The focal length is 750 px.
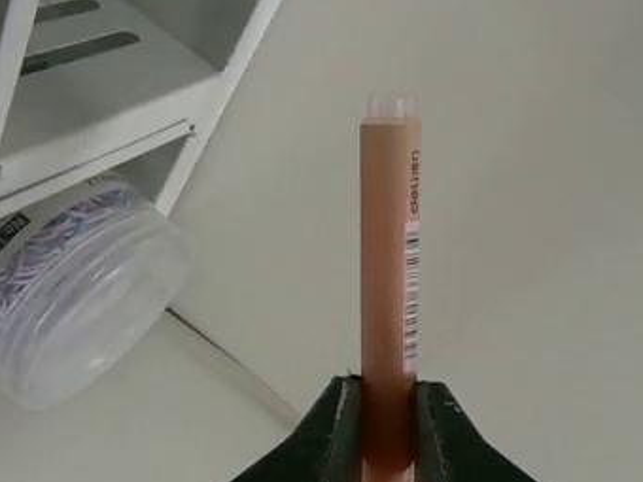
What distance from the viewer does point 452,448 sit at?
0.10 metres

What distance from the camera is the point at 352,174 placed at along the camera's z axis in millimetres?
549

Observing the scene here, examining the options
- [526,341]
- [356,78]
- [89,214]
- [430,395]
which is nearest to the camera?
[430,395]

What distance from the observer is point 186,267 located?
0.22m

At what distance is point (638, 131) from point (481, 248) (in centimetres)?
14.2

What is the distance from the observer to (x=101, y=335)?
8.07 inches

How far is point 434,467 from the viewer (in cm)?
9.1

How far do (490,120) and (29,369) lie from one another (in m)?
0.35

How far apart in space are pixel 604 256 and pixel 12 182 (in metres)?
0.40

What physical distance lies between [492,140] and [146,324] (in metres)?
0.31

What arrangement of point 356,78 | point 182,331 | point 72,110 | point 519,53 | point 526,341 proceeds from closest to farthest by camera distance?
point 72,110 → point 519,53 → point 356,78 → point 526,341 → point 182,331

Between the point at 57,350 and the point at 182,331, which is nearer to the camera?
the point at 57,350

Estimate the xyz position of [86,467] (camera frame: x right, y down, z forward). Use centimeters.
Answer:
(-20.9, 20.3, 67.2)

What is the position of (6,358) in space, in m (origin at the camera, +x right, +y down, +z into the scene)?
(-0.074, 0.028, 0.181)

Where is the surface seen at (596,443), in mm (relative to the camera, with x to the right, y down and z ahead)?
(213, 157, 554)

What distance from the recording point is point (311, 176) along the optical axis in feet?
1.88

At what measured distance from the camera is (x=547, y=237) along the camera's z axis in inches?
19.07

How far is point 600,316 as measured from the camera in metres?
0.49

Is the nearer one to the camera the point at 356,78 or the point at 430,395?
the point at 430,395

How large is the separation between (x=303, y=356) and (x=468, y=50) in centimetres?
35.3

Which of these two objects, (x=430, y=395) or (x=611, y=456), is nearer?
(x=430, y=395)

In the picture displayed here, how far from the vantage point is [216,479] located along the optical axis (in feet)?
2.31

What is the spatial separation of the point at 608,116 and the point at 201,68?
0.986 ft
